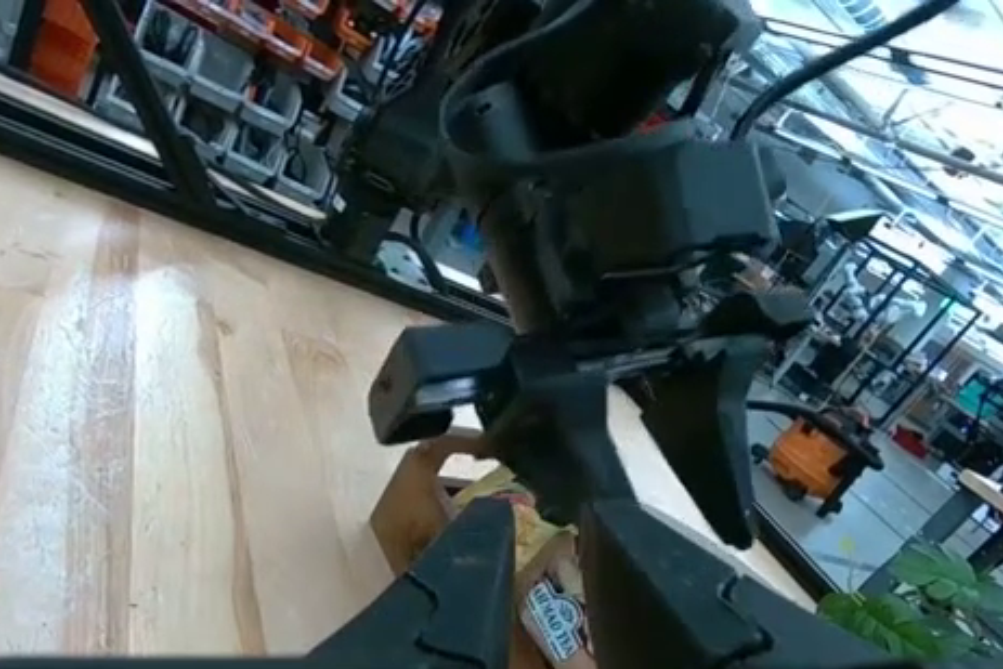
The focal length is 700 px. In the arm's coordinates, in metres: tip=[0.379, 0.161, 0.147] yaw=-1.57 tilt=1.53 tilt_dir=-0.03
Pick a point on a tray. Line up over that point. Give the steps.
Tray: at (432, 509)
Spot straight below the gripper: below the image
Gap right in the image ≈ 0.024 m
Gap up in the image ≈ 0.182 m
Image right, in the arm's axes = (cos(yaw), sin(yaw)) = (cos(-1.57), sin(-1.57)) = (0.001, -1.000)
Image up, in the arm's axes = (-sin(yaw), cos(yaw)) = (1.000, 0.001)
Move = gap right × image right + gap up × image up = 0.024 × (0.001, -1.000) + 0.182 × (1.000, 0.001) = (0.182, -0.024) m
New position = tip + move = (0.379, 0.161) + (0.182, -0.024) = (0.561, 0.137) m
Distance to move = √(0.182² + (-0.024)²) = 0.184 m
Already lined up (within 0.02 m)? 0.184 ≥ 0.02, so no
